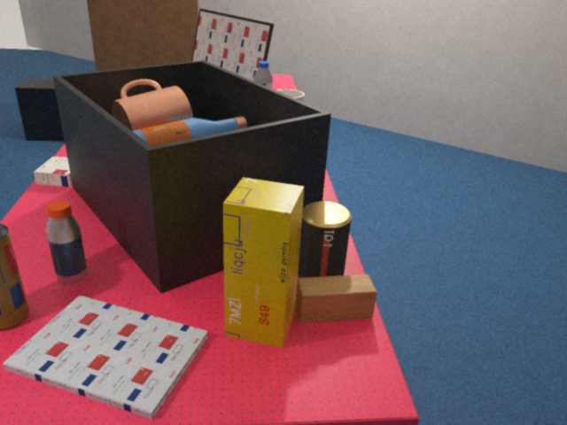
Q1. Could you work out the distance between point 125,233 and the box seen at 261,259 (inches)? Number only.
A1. 11.9

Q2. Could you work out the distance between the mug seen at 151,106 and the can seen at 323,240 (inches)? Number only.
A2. 15.3

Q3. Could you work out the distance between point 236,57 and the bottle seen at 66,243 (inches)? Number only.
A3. 42.7

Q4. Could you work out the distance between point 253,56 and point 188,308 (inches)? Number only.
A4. 42.3

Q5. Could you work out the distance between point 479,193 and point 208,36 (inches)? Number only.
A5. 67.2

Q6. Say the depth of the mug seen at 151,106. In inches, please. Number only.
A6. 33.4

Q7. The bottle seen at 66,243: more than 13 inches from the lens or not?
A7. Yes

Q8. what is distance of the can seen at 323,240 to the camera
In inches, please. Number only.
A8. 27.5

